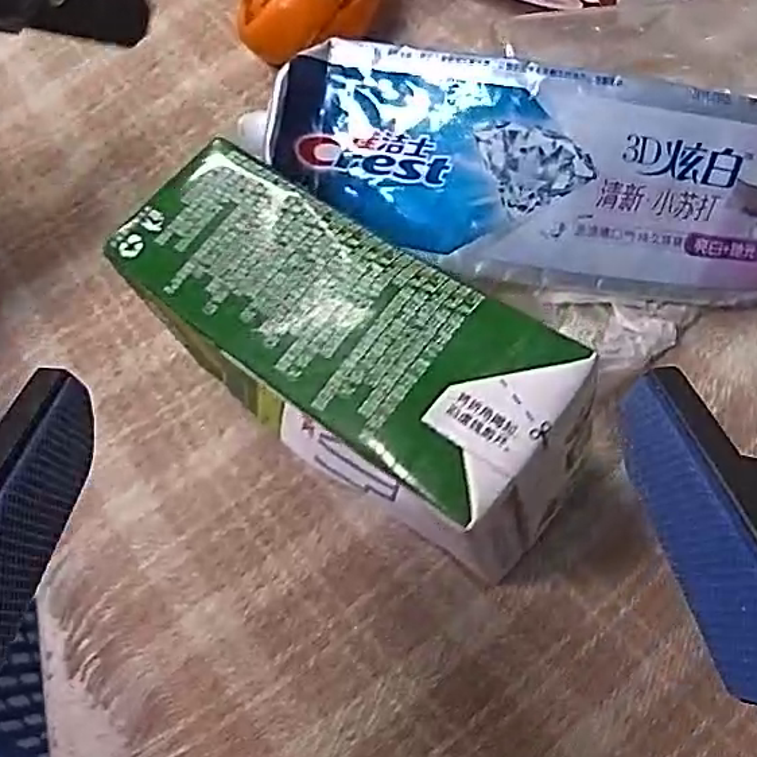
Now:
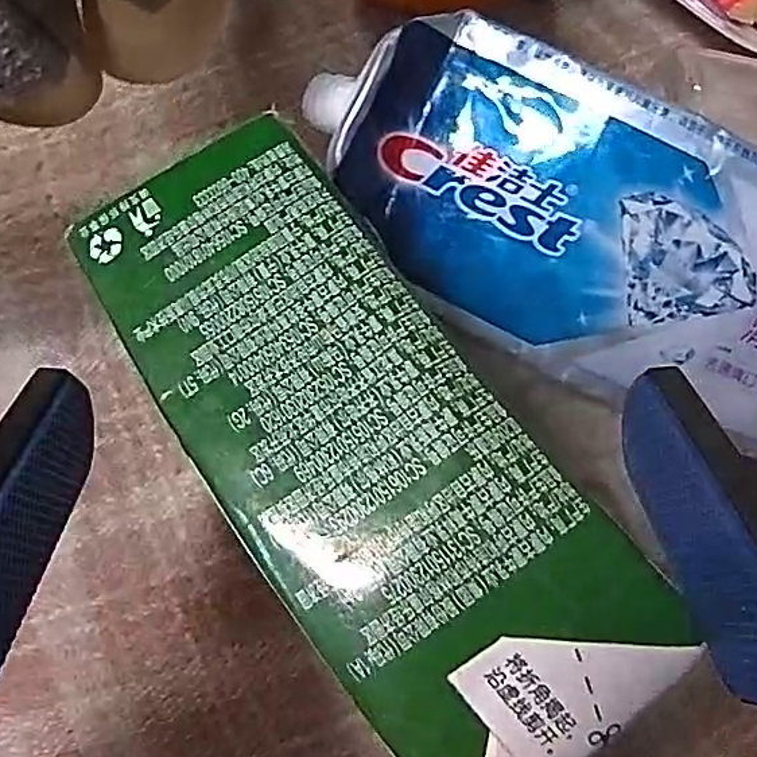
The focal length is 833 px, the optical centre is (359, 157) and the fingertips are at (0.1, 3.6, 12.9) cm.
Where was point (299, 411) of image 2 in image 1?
[284, 296]
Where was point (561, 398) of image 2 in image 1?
[472, 277]
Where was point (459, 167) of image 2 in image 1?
[356, 147]
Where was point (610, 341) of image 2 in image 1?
[499, 235]
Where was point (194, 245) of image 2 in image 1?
[190, 227]
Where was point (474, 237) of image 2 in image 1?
[380, 192]
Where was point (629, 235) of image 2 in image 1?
[487, 155]
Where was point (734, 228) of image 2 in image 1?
[559, 126]
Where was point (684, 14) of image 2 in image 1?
[510, 1]
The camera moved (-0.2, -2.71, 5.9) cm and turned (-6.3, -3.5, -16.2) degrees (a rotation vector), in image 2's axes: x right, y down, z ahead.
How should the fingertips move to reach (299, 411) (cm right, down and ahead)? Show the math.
Same point in image 1: (284, 296)
Lens distortion: small
Corrected for the turn = (284, 296) rotated by (6.3, 3.5, 16.2) degrees = (313, 185)
Disparity in y = 185 - 411 = -226 px
Pixels from centre = 185 - 157 = 28 px
Depth = (focal length × move down - pixels from centre × move ahead) / disparity = (833 × (-2.71) - 28 × 5.9) / (-226) = (-2257.43 - 165.2) / (-226) = -2422.63 / (-226) = 10.7 cm
Right of the camera = (x - centre x) × depth / focal length = (299 - 359) × 10.7 / 833 = -0.8 cm
Down from the camera = (y - centre y) × depth / focal length = (411 - 157) × 10.7 / 833 = 3.3 cm
From the fingertips = (right, down, depth) - fingertips = (-0.8, 3.3, 10.7) - (0.1, 3.6, 12.9) = (-0.9, -0.3, -2.2) cm
Would the fingertips close on that exact spot? yes
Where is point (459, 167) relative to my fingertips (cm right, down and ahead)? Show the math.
Same point in image 1: (356, 147)
Lens distortion: small
Corrected for the turn = (356, 147) rotated by (6.3, 3.5, 16.2) degrees = (422, 63)
Disparity in y = 63 - 167 = -104 px
Pixels from centre = 63 - 157 = -94 px
Depth = (focal length × move down - pixels from centre × move ahead) / disparity = (833 × (-2.71) - (-94) × 5.9) / (-104) = (-2257.43 - (-554.6)) / (-104) = -1702.83 / (-104) = 16.4 cm
Right of the camera = (x - centre x) × depth / focal length = (459 - 359) × 16.4 / 833 = 2.0 cm
Down from the camera = (y - centre y) × depth / focal length = (167 - 157) × 16.4 / 833 = 0.2 cm
From the fingertips = (right, down, depth) - fingertips = (2.0, 0.2, 16.4) - (0.1, 3.6, 12.9) = (1.9, -3.4, 3.5) cm
Would the fingertips close on that exact spot? no
